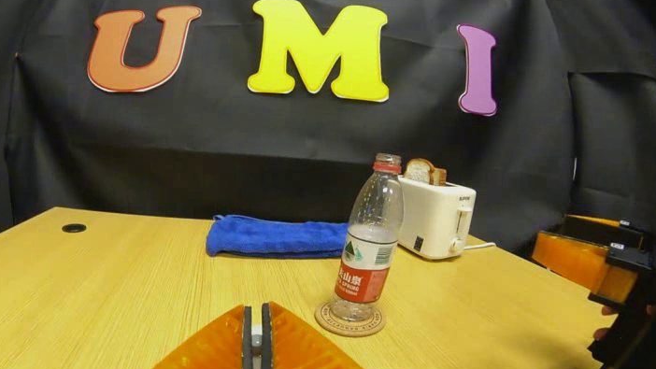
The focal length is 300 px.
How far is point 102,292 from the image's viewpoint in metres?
0.264

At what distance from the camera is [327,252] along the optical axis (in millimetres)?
530

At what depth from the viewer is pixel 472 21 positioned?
0.686m

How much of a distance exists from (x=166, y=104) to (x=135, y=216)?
0.315 meters

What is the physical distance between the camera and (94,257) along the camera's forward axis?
344 millimetres

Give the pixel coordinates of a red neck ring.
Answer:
[386,168]

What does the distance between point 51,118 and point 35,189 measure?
237 millimetres

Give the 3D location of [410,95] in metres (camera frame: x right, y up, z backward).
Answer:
(0.213, 0.243, -0.691)

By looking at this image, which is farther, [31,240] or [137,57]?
[137,57]

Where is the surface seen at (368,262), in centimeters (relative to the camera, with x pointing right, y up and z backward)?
(4.6, -9.2, -30.6)

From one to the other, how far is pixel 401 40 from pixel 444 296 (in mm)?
658

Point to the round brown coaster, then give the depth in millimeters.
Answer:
(350, 319), 316 millimeters

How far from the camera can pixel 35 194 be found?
1.709ft

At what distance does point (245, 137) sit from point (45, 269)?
1.647ft

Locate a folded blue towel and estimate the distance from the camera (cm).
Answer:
(272, 236), 53.6 cm

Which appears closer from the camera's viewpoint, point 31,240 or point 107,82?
point 31,240

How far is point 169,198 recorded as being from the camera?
2.062 ft

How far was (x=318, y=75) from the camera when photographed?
0.656 meters

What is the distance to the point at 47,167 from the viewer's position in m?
0.530

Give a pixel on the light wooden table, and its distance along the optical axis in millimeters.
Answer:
(57, 302), 208 millimeters
